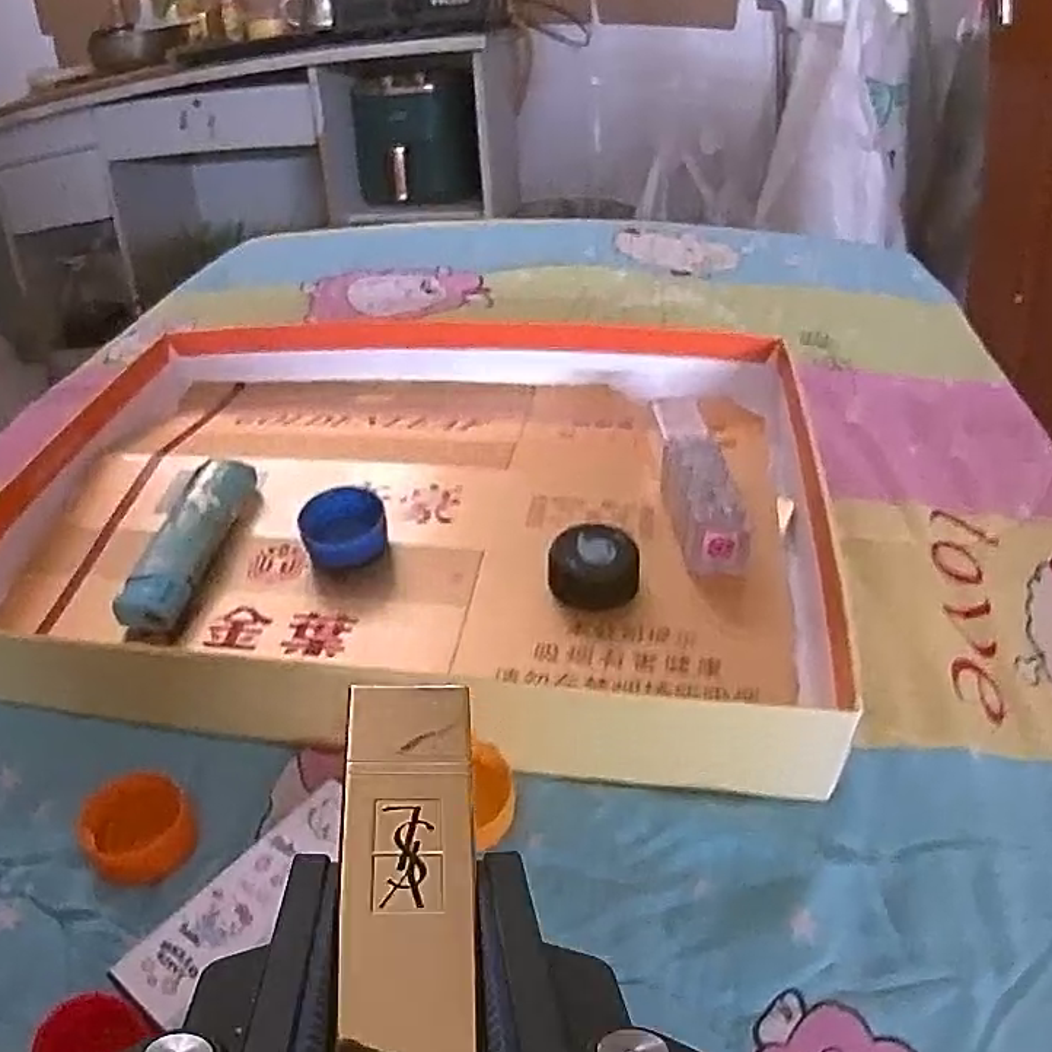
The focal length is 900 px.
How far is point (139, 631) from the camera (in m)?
0.297
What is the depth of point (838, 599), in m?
0.231
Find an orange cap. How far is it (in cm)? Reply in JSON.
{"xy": [136, 828], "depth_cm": 23.1}
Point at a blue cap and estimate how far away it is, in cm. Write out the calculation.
Location: (344, 531)
Opposite edges: (301, 540), (386, 523)
Apparent size = √((386 - 301)² + (540 - 523)²) = 87 px
Real size ≈ 3.0 cm
Distance = focal length × real size / apparent size = 900 × 3.0 / 87 = 31.0 cm
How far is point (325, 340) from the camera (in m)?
0.410
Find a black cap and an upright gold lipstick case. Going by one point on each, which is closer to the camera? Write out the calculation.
Black cap: pixel (595, 567), depth ≈ 27.5 cm
Upright gold lipstick case: pixel (410, 774), depth ≈ 12.3 cm
Compare the depths: 12.3 < 27.5
Answer: upright gold lipstick case
